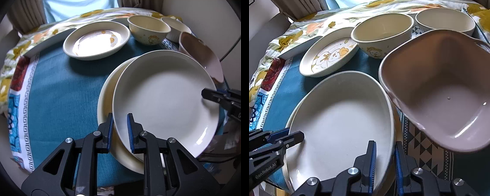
[request] the cream cartoon bowl at x=384, y=32 further than 60 centimeters from cam
[reply] No.
[request] If you stretched a string from the white bowl at x=445, y=20 straight to the cream cartoon bowl at x=384, y=32, how long would it be?
[reply] About 13.8 centimeters.
[request] Work out how far the point at x=474, y=100 is from the point at x=316, y=148.
[reply] About 22.2 centimeters.
[request] What's the range from the camera to the point at x=483, y=146?
[reply] About 6.6 centimeters.
[request] How far off is the white bowl at x=445, y=20 from whoever took this picture?
[reply] About 21.6 centimeters.
[request] What's the z-distance of the point at x=396, y=36 from the camera?
[reply] About 18.4 centimeters.
[request] The point at x=364, y=23 — depth?
[reply] About 24.6 centimeters.
[request] Estimate the camera's range to the point at x=316, y=148.
[reply] About 14.8 centimeters.
